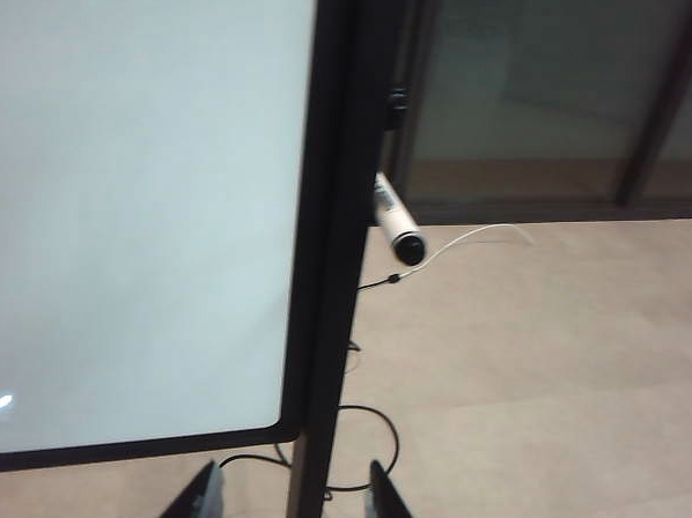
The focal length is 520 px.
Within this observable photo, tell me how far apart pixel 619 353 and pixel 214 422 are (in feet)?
5.07

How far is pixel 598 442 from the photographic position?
1283mm

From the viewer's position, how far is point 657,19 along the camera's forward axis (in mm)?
1858

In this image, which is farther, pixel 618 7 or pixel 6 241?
pixel 618 7

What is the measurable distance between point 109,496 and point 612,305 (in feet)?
5.28

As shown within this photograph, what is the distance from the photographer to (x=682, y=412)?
140.0cm

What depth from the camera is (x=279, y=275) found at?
0.30 metres

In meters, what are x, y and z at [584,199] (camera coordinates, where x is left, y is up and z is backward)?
(-1.008, 0.251, -2.237)

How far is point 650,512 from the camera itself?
1.12 m

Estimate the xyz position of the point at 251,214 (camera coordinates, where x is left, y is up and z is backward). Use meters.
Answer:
(0.050, 0.024, -0.280)

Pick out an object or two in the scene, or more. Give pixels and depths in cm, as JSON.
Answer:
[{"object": "pen", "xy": [396, 230], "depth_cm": 25.3}, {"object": "frame post", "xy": [336, 220], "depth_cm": 27.4}]

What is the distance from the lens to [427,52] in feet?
5.53

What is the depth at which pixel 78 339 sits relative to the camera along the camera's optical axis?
29.7 centimetres

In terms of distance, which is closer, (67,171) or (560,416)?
(67,171)

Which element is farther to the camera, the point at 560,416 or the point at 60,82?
the point at 560,416

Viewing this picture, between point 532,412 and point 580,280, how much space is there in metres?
0.76

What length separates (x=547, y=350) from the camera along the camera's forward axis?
5.135 ft

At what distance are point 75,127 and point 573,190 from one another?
223.4 cm
